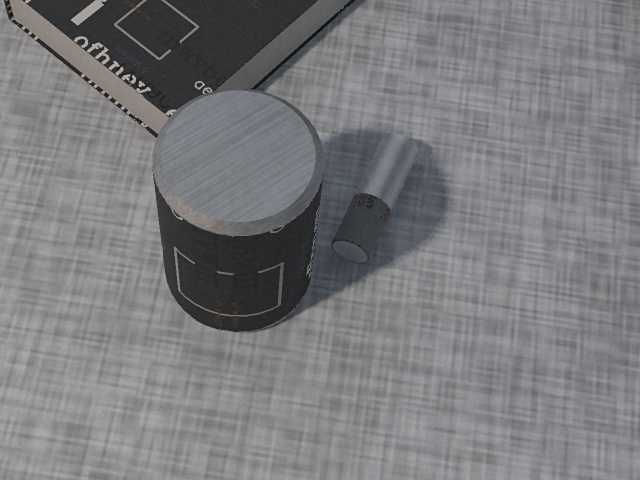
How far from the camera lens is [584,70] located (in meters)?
0.686

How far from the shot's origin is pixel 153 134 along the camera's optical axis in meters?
0.648

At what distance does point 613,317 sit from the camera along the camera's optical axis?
24.19 inches

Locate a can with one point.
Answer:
[238,207]

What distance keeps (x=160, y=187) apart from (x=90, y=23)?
0.167 m

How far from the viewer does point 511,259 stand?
626 mm

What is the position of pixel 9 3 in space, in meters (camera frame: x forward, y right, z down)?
(0.667, -0.171, -0.130)

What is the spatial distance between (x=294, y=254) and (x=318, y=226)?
0.088 metres

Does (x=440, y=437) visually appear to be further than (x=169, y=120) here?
Yes

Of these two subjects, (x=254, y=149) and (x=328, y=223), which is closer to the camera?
(x=254, y=149)

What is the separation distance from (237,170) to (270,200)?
20mm

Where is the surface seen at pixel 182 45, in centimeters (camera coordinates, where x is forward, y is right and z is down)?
(63.7, -7.2, -10.2)

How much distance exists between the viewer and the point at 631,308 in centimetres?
61.7

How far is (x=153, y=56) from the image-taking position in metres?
0.632

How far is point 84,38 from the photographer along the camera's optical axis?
2.084ft

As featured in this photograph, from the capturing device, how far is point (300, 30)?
66.8cm

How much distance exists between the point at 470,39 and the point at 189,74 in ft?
0.553

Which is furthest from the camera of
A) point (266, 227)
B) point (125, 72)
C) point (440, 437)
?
point (125, 72)
